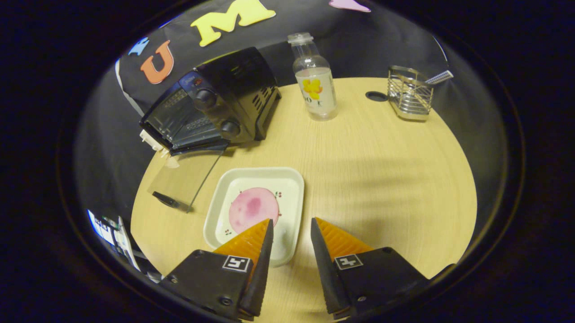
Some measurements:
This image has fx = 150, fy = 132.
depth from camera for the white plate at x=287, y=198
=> It's roughly 0.186 m from the lens.
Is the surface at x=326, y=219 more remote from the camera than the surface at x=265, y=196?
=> no
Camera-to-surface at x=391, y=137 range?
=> Somewhere near 0.188 m.
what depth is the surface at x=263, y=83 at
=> Its depth is about 0.258 m.
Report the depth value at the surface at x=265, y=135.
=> Its depth is about 0.267 m.
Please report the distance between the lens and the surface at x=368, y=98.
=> Close to 0.261 m.
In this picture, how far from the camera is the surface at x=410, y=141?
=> It's 0.173 m away.
